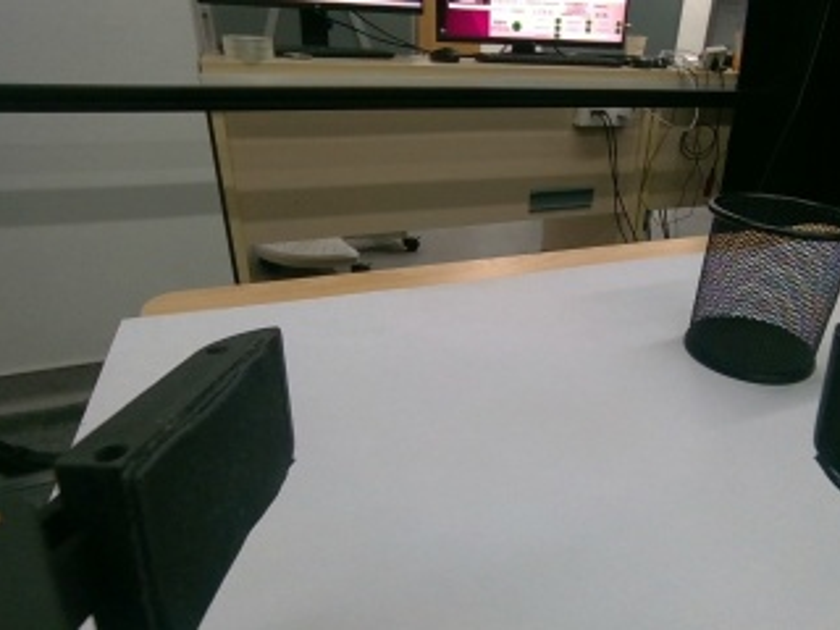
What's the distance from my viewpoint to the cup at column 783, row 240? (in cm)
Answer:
31
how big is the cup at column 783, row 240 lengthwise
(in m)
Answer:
0.13
